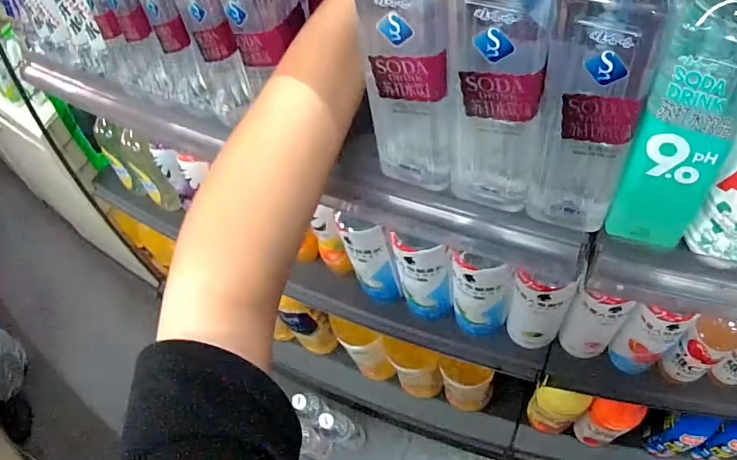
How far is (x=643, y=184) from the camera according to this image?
24.4 centimetres

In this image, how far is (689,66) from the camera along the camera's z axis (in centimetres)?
17.1

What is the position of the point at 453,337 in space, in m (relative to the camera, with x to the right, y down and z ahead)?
(0.104, 0.139, 0.596)

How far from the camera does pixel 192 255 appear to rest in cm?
27.7

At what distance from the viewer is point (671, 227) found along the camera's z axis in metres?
0.263

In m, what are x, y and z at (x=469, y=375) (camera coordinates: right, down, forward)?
(0.141, 0.223, 0.690)

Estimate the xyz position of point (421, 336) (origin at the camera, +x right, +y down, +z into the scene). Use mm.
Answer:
(65, 141, 620)

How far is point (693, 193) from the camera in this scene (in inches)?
9.14

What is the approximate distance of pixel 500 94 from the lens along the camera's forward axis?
24.0 cm

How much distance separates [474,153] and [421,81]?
7.5cm

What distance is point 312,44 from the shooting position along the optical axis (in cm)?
28.2

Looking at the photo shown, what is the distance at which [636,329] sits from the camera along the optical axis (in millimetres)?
440

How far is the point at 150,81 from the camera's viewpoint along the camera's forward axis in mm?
441
